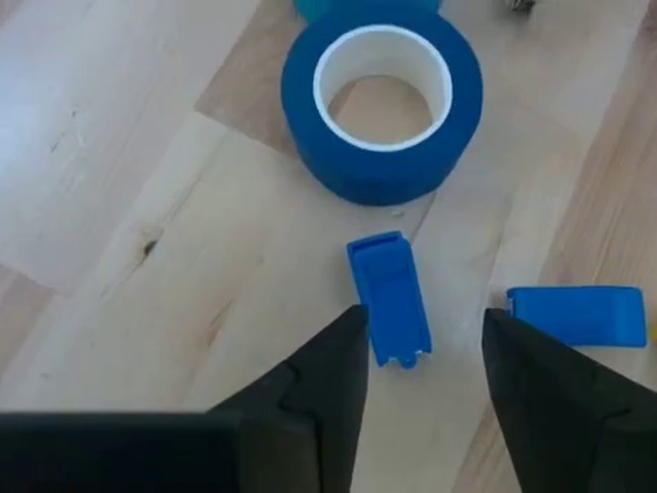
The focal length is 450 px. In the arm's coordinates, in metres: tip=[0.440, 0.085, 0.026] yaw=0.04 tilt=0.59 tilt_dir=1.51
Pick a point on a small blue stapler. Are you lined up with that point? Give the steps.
Small blue stapler: at (388, 297)
Spot straight below the gripper: (416, 327)
Offset right in the picture ≈ -0.009 m
Offset up in the picture ≈ 0.008 m
Picture right, in the arm's axes = (cos(yaw), sin(yaw)) = (cos(0.04), sin(0.04)) = (0.999, 0.040)
Picture up, in the arm's axes = (-sin(yaw), cos(yaw)) = (-0.040, 0.999)
Move = offset right × picture right + offset up × picture up = -0.009 × (0.999, 0.040) + 0.008 × (-0.040, 0.999) = (-0.009, 0.008) m
Goal = tip + move = (0.440, 0.085) + (-0.009, 0.008) = (0.431, 0.093) m
Distance to move = √((-0.009)² + 0.008²) = 0.012 m
Lined up (within 0.02 m)? 0.012 < 0.02, so yes
